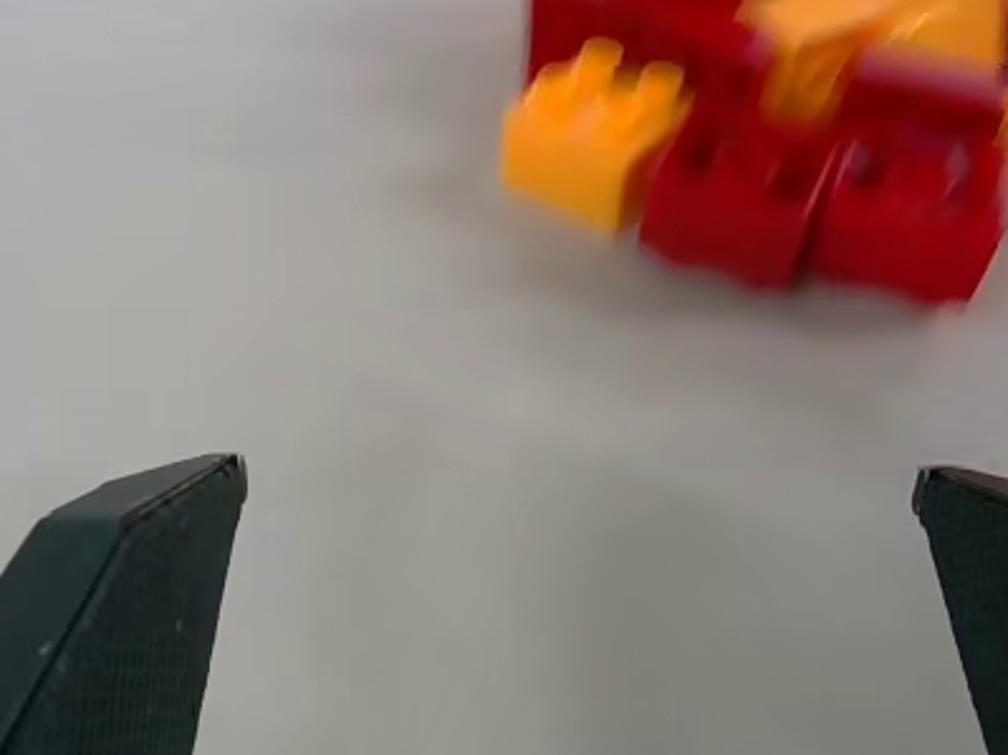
**Kindly provide the distance between the yellow brick @ column 819, row 18 and the block @ column 582, row 137. [centimetres]**
5.2 cm.

**What's the block @ column 582, row 137's width? [centimetres]**
2.9 cm.

**What's the z-distance of the block @ column 582, row 137 from the camera? [centimetres]**
18.9 cm.

